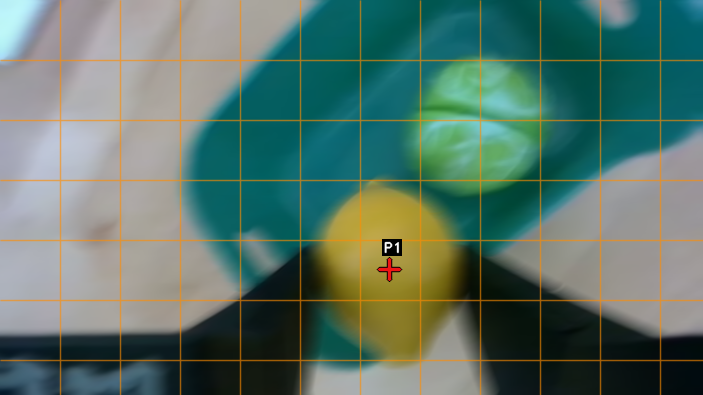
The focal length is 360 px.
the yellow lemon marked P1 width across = 4.2cm
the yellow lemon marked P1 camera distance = 9.1cm
